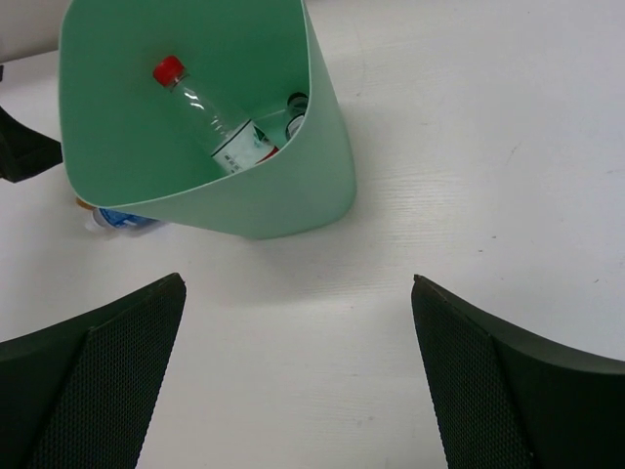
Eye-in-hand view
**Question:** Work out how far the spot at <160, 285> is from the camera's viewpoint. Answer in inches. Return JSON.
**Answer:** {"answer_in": 5.1}

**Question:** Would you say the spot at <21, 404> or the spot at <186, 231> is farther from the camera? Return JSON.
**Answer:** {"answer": "spot at <186, 231>"}

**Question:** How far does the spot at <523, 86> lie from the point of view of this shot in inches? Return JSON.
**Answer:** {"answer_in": 17.9}

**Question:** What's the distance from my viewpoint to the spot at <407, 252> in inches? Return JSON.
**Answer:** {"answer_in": 18.3}

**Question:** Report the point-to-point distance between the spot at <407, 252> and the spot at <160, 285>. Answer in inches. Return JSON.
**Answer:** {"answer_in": 14.7}

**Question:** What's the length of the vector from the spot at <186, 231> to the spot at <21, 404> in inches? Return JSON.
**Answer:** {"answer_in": 19.9}

